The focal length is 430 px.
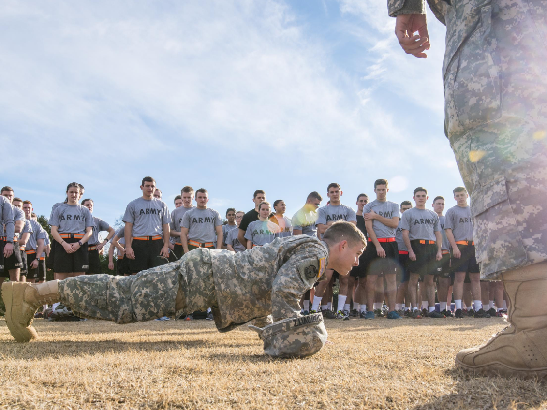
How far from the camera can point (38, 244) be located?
28.9 ft

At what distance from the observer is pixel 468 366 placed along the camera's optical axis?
5.32ft

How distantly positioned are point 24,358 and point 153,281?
0.89 m

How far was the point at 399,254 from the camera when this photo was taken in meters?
8.38

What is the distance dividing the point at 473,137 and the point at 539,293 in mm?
607

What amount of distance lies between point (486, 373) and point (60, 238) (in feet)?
22.2

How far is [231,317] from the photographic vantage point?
2877mm

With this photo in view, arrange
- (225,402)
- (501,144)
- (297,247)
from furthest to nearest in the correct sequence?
(297,247), (501,144), (225,402)

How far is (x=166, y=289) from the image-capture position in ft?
9.12

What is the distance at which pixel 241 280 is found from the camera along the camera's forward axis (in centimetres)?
278

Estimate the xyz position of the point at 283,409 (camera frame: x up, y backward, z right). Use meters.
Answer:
(-0.56, -1.16, 0.03)

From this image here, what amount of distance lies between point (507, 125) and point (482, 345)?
2.77ft

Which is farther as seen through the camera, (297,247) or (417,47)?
(297,247)

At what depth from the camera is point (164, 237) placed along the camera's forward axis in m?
7.10

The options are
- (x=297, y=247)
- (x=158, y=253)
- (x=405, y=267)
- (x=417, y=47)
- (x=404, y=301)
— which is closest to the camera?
(x=417, y=47)

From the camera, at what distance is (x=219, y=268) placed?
2.79 metres

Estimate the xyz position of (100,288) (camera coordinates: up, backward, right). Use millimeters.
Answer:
(-557, -2828, -1148)

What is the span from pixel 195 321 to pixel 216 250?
11.2ft

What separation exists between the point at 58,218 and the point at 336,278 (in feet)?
16.4

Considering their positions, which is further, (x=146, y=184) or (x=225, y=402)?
(x=146, y=184)

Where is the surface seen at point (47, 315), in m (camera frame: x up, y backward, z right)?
(-1.61, -6.20, -3.28)

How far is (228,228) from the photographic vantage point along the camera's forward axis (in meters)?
9.30

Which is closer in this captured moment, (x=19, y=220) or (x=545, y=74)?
(x=545, y=74)
